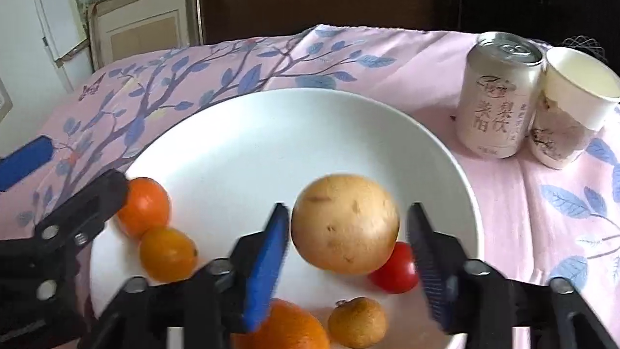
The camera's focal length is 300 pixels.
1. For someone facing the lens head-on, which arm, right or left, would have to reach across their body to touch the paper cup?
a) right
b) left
a)
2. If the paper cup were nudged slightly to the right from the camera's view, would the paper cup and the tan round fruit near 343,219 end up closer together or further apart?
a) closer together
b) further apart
b)
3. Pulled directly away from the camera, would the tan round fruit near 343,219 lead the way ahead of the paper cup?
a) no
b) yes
a)
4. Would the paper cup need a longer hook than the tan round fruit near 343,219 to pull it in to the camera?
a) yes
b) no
a)
